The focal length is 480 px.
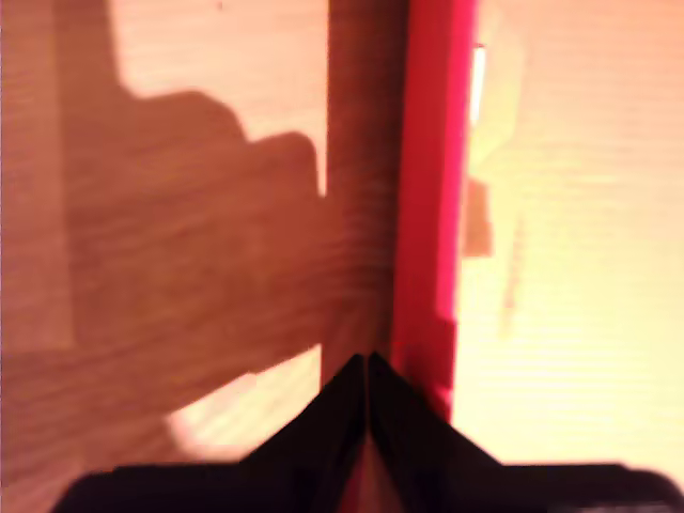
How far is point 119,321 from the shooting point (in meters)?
0.128

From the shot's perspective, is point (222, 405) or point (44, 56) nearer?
point (44, 56)

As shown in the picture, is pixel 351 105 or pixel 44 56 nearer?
pixel 44 56

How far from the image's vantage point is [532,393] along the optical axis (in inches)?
6.66

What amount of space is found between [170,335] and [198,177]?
1.74 inches

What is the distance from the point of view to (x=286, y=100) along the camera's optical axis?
136 millimetres

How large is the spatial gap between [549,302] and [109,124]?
0.141m

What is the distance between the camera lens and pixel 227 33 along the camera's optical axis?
12.6 cm

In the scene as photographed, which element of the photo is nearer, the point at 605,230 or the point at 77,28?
the point at 77,28

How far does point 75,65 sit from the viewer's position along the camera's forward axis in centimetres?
11.3

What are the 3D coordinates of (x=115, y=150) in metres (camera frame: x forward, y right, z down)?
(0.120, -0.059, -0.029)

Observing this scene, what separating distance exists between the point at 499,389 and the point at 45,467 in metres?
0.138

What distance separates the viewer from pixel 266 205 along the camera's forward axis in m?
0.139

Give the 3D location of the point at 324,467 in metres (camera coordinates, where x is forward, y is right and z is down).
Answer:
(0.078, -0.005, 0.032)

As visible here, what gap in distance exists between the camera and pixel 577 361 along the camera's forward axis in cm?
16.8

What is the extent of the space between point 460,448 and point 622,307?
112mm

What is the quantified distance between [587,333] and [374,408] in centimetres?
9.8

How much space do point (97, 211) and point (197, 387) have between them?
0.185ft

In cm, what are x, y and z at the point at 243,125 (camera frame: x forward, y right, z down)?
(13.2, -3.0, -3.8)

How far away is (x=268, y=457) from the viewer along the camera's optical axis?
8.1 cm

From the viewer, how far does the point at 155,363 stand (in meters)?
0.135
